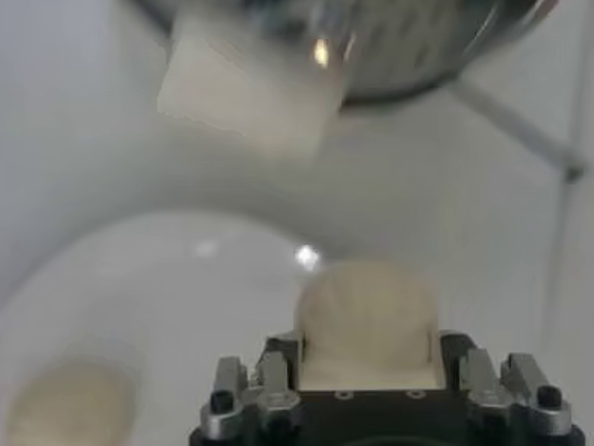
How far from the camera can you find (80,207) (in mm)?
401

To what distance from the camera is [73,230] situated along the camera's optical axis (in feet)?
1.308

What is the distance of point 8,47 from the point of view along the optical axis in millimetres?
394

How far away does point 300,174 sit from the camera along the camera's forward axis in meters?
0.445

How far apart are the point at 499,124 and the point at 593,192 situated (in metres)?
0.137

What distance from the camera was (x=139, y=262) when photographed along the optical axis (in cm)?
39.6

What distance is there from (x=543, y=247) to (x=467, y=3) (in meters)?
0.291

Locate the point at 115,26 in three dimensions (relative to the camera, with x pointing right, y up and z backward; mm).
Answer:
(-143, 157, -413)

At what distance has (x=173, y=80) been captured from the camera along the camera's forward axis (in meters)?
0.233

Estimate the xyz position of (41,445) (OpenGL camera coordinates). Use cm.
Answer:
(-18.6, -16.3, -37.9)

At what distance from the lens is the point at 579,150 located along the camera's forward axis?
0.520 meters

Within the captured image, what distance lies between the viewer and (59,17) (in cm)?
40.4

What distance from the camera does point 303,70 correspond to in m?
0.242

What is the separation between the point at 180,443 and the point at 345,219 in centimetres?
23.2

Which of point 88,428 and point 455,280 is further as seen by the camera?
point 455,280

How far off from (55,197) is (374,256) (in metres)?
0.267

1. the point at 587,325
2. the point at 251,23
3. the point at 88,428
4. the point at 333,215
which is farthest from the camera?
the point at 587,325

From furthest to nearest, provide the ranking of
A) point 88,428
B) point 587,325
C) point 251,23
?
point 587,325
point 88,428
point 251,23

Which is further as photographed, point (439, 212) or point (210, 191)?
point (439, 212)

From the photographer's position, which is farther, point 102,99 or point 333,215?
point 333,215

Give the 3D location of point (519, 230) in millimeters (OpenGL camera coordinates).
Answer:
(232, -8, -499)

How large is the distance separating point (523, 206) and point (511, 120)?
91mm

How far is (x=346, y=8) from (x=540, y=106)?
308mm
